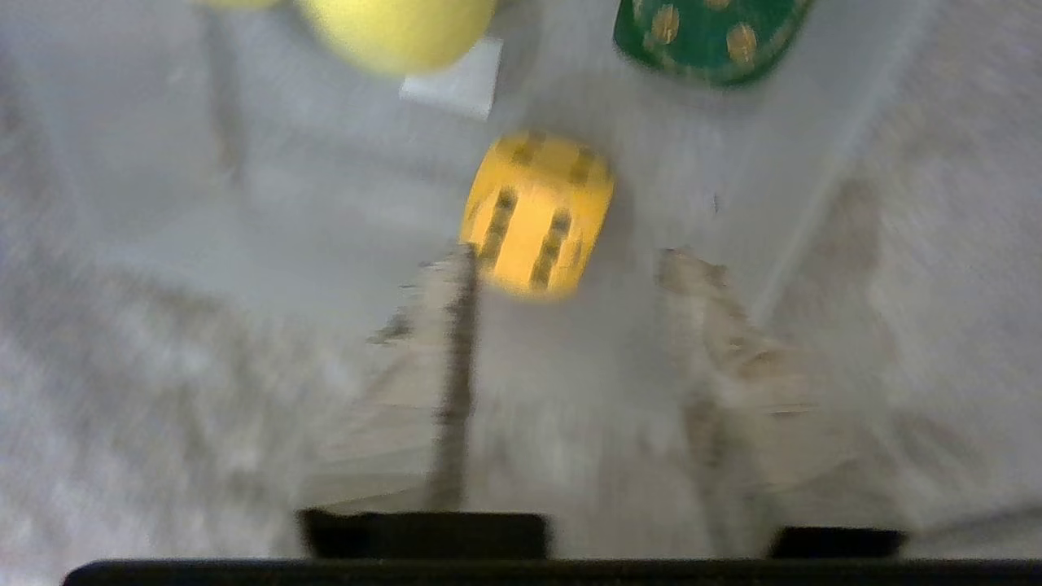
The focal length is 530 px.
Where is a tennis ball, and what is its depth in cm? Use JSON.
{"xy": [400, 28], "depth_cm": 17.4}
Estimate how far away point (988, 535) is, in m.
0.283
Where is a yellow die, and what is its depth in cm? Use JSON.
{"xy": [536, 211], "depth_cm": 19.7}
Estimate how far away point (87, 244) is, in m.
0.344
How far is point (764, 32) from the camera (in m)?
0.154
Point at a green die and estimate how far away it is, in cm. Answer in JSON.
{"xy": [708, 41], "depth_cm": 15.8}
